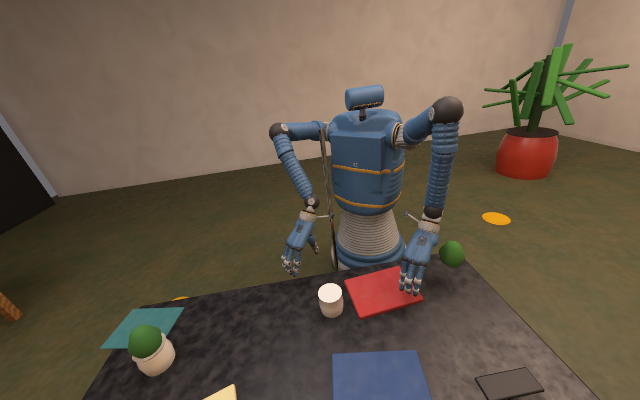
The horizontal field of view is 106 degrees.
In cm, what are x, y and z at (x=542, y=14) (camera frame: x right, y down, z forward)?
(358.0, -298.4, 392.8)

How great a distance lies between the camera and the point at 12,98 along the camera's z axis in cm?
360.2

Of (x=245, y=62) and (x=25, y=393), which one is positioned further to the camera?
(x=245, y=62)

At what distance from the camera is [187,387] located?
88.3 centimetres

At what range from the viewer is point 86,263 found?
2.445 metres

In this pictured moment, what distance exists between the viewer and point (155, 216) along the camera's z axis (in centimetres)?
319.0

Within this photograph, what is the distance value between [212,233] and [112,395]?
1.851 metres

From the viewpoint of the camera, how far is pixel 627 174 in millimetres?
2716

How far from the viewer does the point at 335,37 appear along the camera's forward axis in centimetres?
373.6

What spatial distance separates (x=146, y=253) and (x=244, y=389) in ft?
7.239

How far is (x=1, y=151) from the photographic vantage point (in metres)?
3.410

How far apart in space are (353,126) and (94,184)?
16.604 feet

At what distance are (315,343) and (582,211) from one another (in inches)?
109.34

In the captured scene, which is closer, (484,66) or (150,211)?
(150,211)

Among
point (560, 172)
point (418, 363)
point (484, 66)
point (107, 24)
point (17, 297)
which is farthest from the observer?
point (484, 66)

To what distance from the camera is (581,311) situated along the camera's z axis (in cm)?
143.0

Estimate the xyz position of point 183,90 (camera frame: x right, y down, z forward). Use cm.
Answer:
(-213.3, -171.1, 381.5)

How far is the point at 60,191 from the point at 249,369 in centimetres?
552.0

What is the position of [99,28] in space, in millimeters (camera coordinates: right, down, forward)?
(-3035, -2361, 3361)

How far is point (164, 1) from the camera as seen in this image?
331.4 centimetres

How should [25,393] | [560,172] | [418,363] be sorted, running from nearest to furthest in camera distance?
1. [418,363]
2. [25,393]
3. [560,172]

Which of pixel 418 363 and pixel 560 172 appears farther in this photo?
pixel 560 172

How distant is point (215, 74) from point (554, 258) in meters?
4.544
